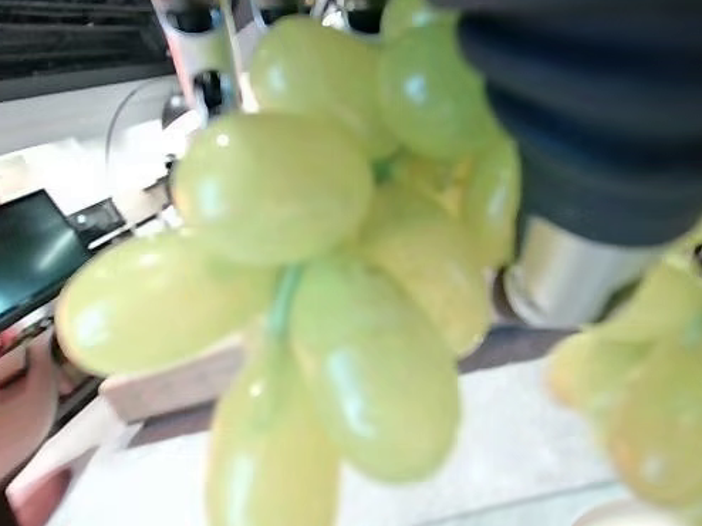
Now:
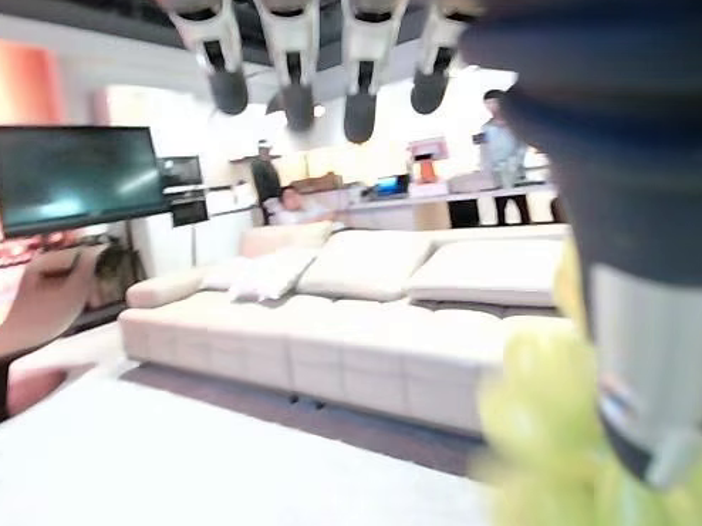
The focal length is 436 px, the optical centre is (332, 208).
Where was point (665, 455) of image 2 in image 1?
moved
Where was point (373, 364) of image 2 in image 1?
hidden
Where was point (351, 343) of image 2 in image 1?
hidden
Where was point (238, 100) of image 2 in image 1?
moved
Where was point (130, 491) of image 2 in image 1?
out of view
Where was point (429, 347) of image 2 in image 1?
hidden
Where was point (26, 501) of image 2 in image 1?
out of view
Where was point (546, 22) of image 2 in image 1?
on the gripper
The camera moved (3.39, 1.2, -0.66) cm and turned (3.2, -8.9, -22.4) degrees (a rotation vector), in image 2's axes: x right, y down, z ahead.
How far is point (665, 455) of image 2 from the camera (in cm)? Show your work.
In image 1: it moved, so can't triangulate
Depth by eye ≈ 7.5 cm
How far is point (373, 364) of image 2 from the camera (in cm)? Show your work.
In image 1: hidden, so can't triangulate
Depth by eye ≈ 172.2 cm
